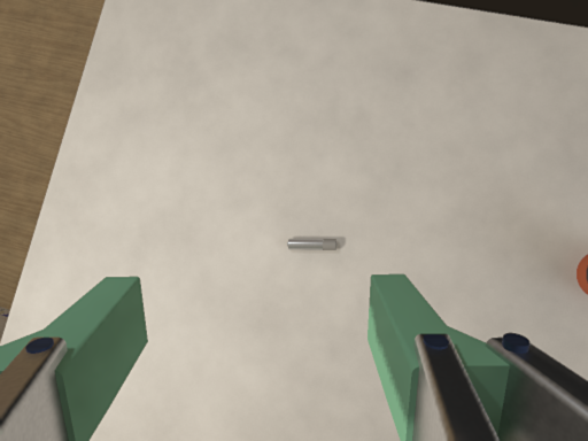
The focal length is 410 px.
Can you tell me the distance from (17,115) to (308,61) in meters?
1.219

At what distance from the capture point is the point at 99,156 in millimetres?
420

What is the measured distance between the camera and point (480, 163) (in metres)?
0.365

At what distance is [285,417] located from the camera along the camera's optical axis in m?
0.369

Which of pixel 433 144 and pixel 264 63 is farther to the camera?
pixel 264 63

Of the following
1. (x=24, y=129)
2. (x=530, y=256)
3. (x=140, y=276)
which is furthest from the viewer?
(x=24, y=129)

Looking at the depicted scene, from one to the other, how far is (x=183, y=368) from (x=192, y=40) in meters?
0.324

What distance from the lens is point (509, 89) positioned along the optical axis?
0.368 metres

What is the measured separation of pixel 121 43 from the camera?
1.407 feet

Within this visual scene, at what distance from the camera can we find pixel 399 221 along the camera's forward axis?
37.1 centimetres

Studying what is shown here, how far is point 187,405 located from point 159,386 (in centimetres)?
3.3

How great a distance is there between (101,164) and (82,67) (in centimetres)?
101.0

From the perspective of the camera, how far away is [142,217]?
16.02 inches

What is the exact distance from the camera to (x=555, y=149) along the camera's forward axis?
1.172ft

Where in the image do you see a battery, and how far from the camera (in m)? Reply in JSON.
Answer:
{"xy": [311, 244], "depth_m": 0.370}

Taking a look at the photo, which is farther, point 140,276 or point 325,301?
point 140,276

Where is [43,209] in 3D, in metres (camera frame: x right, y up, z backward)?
(-0.260, 0.011, -0.424)

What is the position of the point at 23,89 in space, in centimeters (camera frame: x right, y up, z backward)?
(-83.0, 40.3, -125.5)
